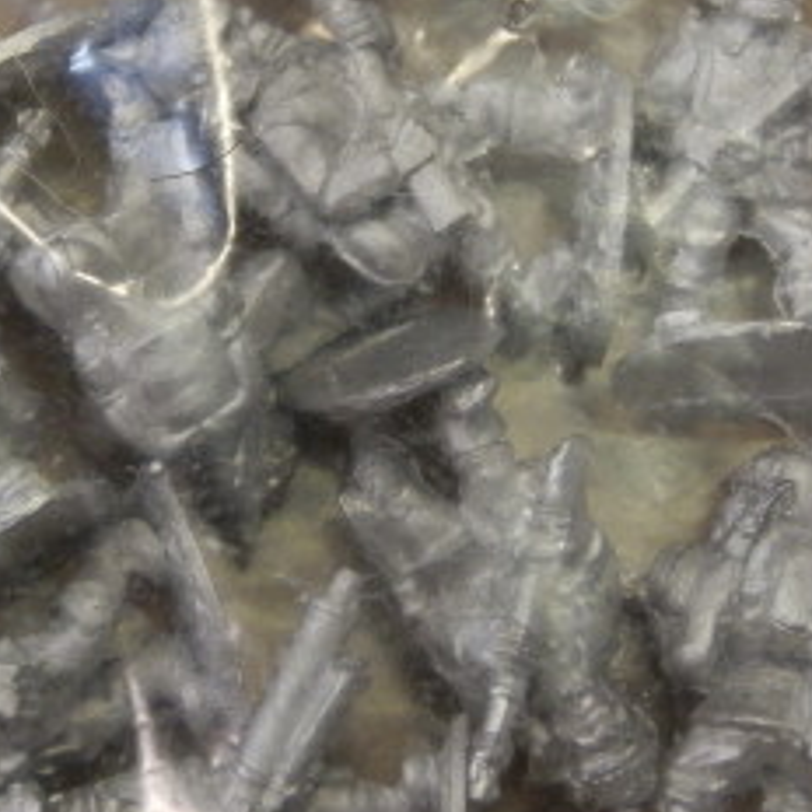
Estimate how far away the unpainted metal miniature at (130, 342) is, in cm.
19.4
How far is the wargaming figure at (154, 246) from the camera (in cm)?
19.4
